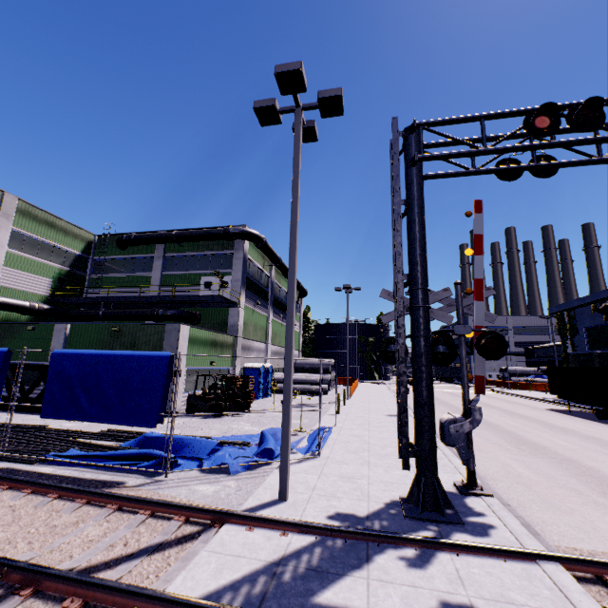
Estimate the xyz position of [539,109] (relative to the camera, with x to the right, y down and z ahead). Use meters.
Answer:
(4.94, -4.08, 6.38)

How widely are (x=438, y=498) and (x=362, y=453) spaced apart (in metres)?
4.36

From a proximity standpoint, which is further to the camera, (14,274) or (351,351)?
(351,351)

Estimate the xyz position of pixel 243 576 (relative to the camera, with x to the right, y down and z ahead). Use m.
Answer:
(-0.82, 3.70, 4.13)

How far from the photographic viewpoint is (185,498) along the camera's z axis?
22.1ft

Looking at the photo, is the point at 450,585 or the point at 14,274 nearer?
the point at 450,585

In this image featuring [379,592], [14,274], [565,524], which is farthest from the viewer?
[14,274]

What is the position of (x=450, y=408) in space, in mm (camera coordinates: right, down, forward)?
(11972, 8485, 24797)

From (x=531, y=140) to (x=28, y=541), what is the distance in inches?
514

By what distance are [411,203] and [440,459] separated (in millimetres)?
7975

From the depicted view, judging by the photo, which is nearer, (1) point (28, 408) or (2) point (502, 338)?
(2) point (502, 338)

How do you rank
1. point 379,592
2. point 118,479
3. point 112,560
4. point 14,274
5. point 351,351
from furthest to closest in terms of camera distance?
point 351,351 > point 14,274 > point 118,479 > point 112,560 > point 379,592

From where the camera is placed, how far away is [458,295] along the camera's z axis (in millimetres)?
8133

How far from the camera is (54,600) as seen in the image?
3684 mm

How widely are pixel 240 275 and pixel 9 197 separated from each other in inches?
715

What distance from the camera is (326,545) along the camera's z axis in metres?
4.88

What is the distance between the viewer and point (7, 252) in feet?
76.0

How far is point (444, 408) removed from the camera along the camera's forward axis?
24.1 metres

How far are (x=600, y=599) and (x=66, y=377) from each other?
12.0 meters

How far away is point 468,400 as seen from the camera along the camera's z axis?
7605mm

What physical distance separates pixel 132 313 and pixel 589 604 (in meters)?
27.9

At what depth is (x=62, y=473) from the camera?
795cm

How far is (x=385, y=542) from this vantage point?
5.00 metres
